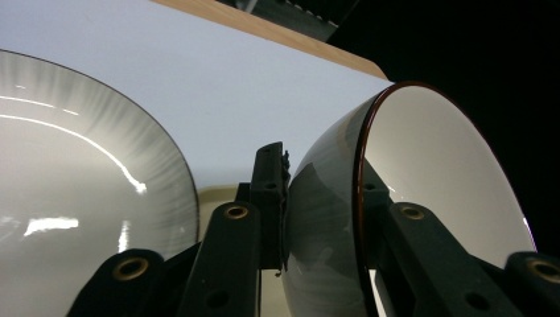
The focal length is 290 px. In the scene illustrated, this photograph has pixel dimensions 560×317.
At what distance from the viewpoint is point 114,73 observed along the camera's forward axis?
226 mm

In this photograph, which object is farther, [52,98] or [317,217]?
[52,98]

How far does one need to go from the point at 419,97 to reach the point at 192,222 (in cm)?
13.7

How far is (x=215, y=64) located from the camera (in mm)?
307

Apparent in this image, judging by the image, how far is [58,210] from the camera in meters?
0.149

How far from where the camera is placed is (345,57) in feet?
2.011

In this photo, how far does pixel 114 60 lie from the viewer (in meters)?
0.234

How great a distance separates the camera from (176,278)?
0.065 meters

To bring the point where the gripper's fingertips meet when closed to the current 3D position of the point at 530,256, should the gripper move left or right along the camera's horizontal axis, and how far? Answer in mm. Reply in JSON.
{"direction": "right", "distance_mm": 43}

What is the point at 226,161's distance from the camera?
0.239 meters

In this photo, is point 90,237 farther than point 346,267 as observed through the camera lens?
Yes

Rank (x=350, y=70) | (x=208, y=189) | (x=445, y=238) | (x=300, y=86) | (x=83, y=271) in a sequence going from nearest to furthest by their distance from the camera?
1. (x=445, y=238)
2. (x=83, y=271)
3. (x=208, y=189)
4. (x=300, y=86)
5. (x=350, y=70)

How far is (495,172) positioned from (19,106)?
27.6 cm

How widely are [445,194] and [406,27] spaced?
1.258 metres

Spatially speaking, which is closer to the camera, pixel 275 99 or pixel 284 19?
pixel 275 99

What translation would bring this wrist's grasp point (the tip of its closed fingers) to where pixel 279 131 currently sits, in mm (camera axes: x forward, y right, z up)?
(191, -11, 31)

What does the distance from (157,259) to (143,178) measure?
0.429 feet

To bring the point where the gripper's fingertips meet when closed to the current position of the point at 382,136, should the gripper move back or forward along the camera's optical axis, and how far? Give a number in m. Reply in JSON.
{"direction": "forward", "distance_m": 0.051}

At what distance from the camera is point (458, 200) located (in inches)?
6.75

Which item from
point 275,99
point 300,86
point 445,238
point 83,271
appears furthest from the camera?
point 300,86

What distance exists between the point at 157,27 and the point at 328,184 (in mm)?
285

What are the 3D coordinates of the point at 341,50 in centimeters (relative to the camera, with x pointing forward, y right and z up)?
(62.5, 13.4, 23.6)

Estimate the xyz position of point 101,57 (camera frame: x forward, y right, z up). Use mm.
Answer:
(228, -144, 81)

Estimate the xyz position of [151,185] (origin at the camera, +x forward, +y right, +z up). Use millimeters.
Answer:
(177, -80, -17)

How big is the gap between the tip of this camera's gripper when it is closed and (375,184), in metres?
0.033

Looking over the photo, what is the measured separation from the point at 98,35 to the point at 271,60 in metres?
0.202

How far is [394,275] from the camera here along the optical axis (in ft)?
0.221
